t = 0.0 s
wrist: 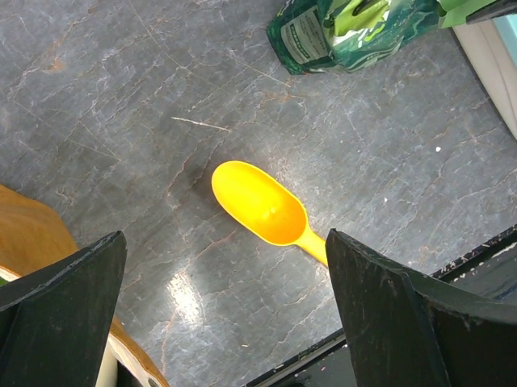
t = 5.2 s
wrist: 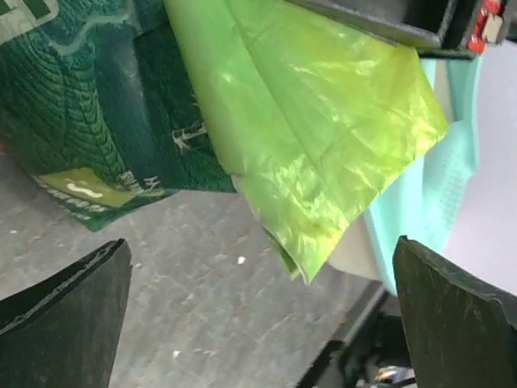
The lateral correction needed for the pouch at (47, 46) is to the left.
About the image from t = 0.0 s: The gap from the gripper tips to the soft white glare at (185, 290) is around 0.29 metres.
